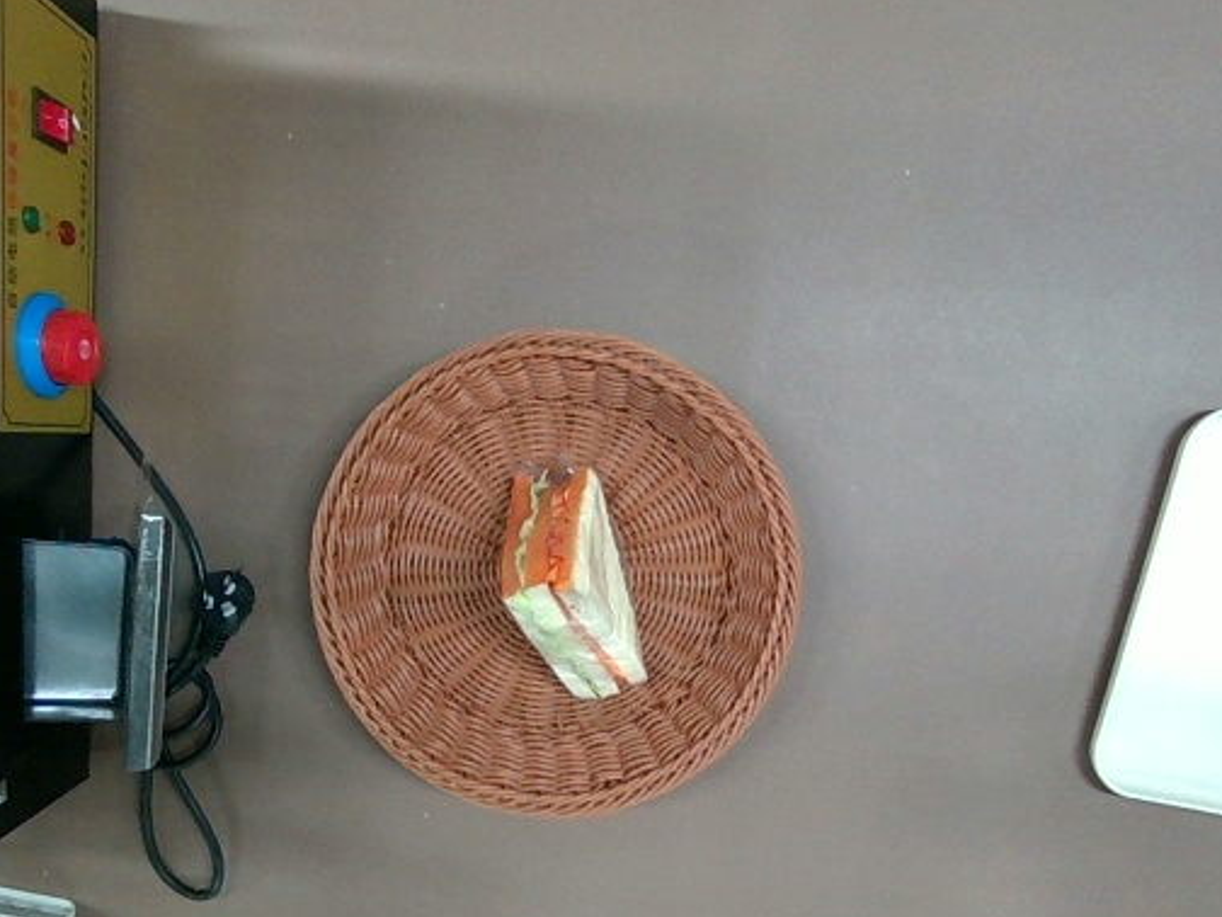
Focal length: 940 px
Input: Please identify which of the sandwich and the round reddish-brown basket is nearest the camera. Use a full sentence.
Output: The sandwich and the round reddish-brown basket differ in depth, and the closer of them is the sandwich.
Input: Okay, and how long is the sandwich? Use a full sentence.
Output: End to end, the sandwich spans about 14.2 cm.
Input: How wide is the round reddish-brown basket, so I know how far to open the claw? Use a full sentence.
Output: To fit around the round reddish-brown basket, the fingers should spread 29.3 cm.
